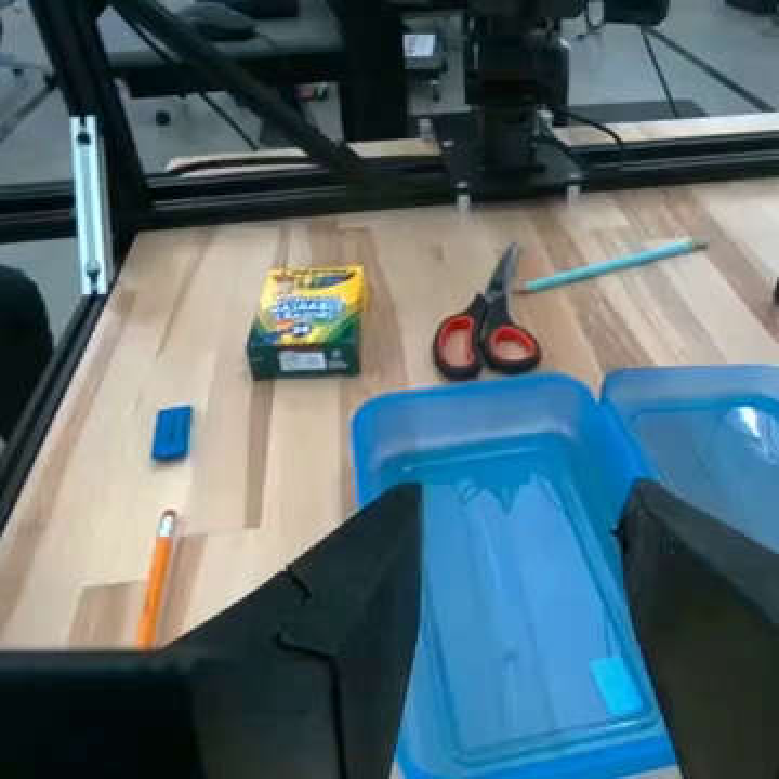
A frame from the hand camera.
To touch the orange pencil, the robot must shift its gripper 16.1 centimetres left, 16.6 centimetres down and 17.9 centimetres forward.
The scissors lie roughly 39.6 centimetres from the fingertips.
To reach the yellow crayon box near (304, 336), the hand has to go left.
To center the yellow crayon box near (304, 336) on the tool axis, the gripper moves 11.6 centimetres left and 7.4 centimetres down.
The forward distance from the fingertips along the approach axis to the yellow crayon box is 35.3 centimetres.
